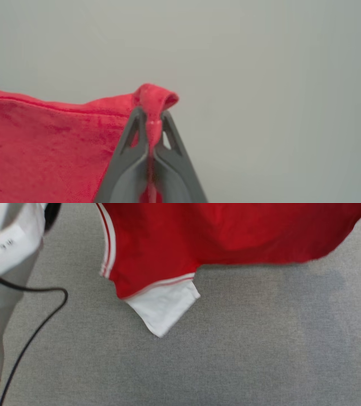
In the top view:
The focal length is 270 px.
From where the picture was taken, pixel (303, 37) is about 344 millimetres away.
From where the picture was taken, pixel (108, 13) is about 396 millimetres away.
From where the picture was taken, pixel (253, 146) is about 427 millimetres away.
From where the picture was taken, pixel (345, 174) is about 408 millimetres away.
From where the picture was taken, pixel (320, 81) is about 362 millimetres away.
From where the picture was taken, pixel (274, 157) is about 425 millimetres away.
